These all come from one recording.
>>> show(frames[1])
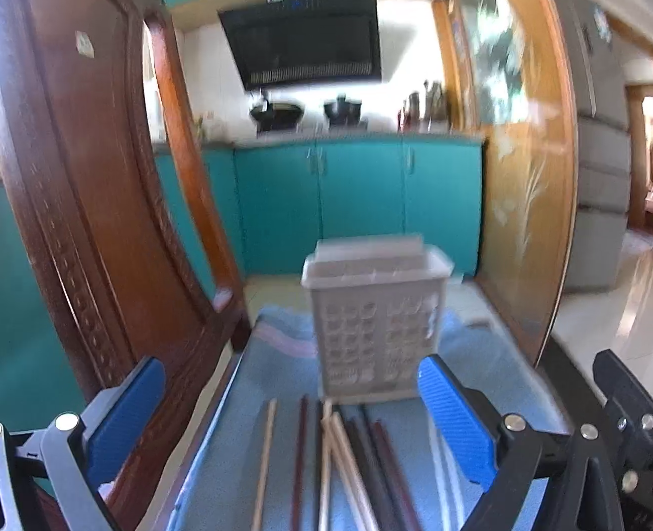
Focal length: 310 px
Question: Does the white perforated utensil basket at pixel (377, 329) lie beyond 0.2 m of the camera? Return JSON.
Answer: {"value": true}

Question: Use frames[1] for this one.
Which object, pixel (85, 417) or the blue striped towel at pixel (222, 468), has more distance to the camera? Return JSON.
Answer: {"value": "blue striped towel at pixel (222, 468)"}

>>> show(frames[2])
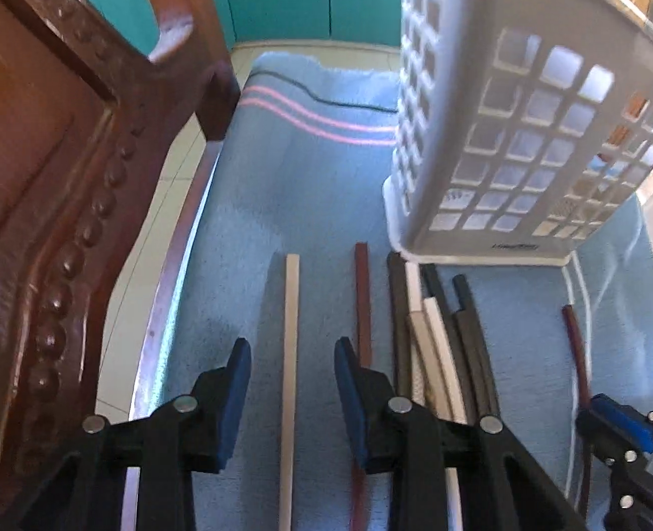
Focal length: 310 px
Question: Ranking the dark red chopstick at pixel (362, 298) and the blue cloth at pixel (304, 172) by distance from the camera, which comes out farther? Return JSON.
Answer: {"value": "blue cloth"}

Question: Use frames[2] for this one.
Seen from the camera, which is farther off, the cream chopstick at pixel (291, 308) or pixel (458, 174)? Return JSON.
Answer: {"value": "cream chopstick at pixel (291, 308)"}

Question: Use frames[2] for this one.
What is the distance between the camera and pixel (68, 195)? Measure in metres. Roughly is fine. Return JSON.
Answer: {"value_m": 0.08}

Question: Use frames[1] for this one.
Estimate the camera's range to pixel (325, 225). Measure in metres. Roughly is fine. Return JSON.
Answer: {"value_m": 1.62}

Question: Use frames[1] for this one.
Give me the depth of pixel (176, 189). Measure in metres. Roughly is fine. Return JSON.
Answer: {"value_m": 0.98}

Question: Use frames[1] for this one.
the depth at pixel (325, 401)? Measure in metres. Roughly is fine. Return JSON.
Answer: {"value_m": 0.35}

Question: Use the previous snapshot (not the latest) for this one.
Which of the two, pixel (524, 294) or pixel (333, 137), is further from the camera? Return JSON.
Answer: {"value": "pixel (333, 137)"}

